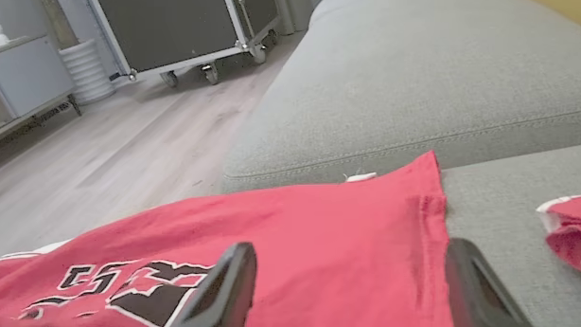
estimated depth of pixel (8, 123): 8 ft
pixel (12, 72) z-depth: 8 ft
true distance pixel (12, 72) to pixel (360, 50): 8 ft
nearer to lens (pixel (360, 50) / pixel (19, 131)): Pixel (360, 50)
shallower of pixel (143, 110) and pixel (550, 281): Pixel (550, 281)
